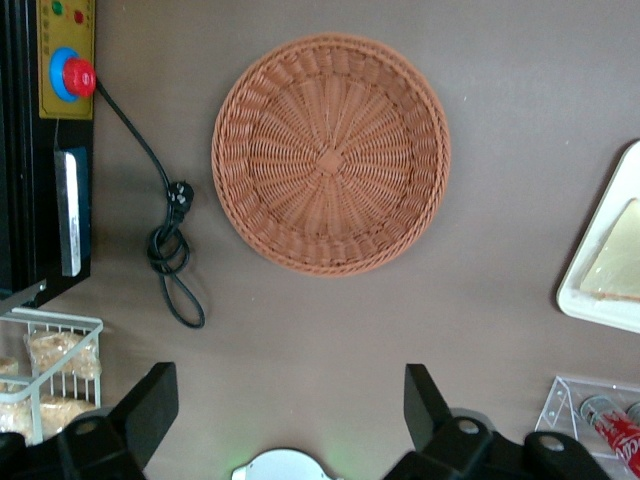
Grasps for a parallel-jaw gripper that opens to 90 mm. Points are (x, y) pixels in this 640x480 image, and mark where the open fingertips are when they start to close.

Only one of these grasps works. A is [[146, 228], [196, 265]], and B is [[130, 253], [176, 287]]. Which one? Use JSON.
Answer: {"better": "A", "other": "slips"}

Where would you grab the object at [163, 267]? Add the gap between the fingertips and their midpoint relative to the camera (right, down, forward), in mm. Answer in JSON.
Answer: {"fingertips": [[150, 226], [196, 263]], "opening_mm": 82, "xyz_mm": [-217, 0, 564]}

